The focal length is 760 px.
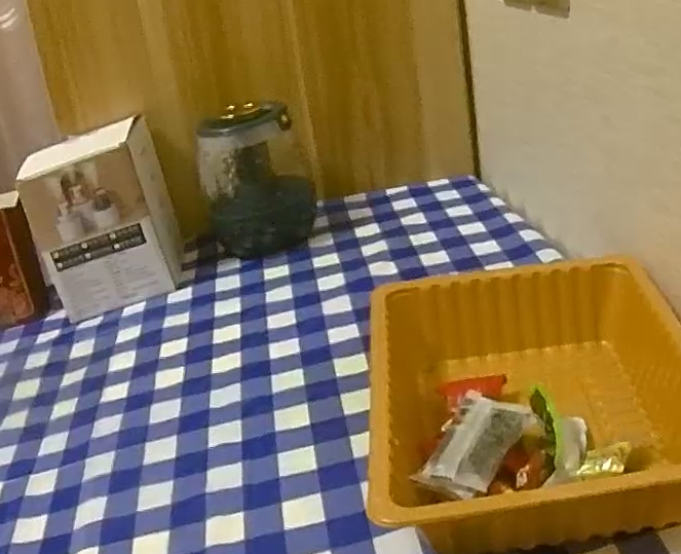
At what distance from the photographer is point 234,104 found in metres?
0.93

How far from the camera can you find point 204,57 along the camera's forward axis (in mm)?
898

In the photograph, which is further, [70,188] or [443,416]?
[70,188]

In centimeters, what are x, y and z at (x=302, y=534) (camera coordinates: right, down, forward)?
(-2.6, 16.3, 47.3)

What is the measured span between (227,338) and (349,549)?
322mm

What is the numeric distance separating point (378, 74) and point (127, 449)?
0.56 meters

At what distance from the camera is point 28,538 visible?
20.87 inches

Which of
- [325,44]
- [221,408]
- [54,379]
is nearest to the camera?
[221,408]

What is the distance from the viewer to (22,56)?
162.5cm

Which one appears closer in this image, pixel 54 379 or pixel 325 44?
pixel 54 379

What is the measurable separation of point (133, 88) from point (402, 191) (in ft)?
1.20

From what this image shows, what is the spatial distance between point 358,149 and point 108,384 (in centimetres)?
44.6

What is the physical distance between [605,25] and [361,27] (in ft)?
1.32

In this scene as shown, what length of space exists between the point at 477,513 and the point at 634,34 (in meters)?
0.37

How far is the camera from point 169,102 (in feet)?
2.99

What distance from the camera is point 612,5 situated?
0.55m

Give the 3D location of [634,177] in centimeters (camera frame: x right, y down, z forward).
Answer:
(22.8, -8.6, 57.7)

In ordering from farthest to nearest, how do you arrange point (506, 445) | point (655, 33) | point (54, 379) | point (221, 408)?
point (54, 379), point (221, 408), point (655, 33), point (506, 445)

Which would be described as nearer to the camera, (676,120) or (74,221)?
(676,120)

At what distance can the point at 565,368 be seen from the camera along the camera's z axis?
0.58 meters

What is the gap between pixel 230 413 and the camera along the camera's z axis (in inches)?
24.41

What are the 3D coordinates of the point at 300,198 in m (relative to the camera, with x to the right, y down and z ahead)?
(-0.046, -0.090, 0.879)

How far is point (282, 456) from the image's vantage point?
1.811 ft
